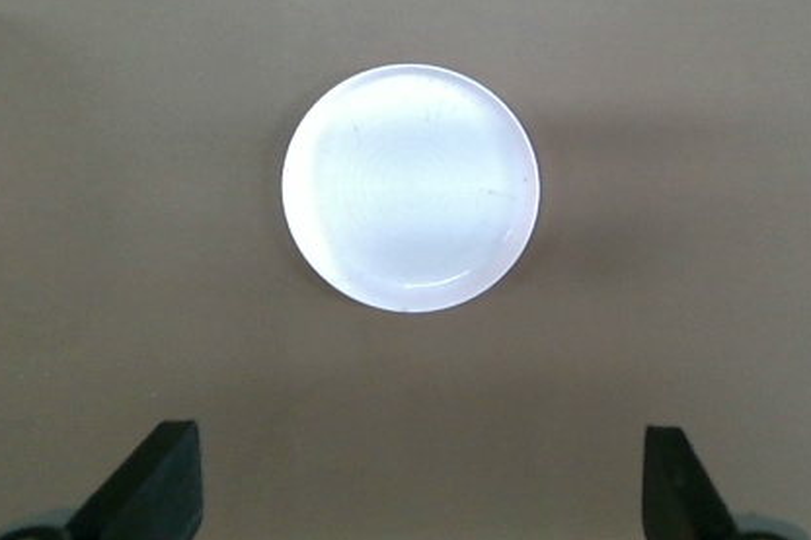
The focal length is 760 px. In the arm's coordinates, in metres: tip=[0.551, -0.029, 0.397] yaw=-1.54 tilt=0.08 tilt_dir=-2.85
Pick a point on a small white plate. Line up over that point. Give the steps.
Small white plate: pixel (408, 180)
Spot straight below the gripper: (448, 145)
Offset right in the image: about -0.031 m
Offset up in the image: about -0.025 m
Image right, in the arm's axes = (cos(yaw), sin(yaw)) = (cos(-1.54), sin(-1.54)) = (0.031, -1.000)
Image up, in the arm's axes = (-sin(yaw), cos(yaw)) = (1.000, 0.031)
Move = offset right * image right + offset up * image up = -0.031 * (0.031, -1.000) + (-0.025) * (1.000, 0.031) = (-0.026, 0.030) m
Target = tip + move = (0.551, -0.029) + (-0.026, 0.030) = (0.525, 0.001) m
Length of the move = sqrt((-0.026)^2 + 0.030^2) = 0.040 m
Lined up before moving (within 0.02 m)? 0.040 >= 0.02, so no
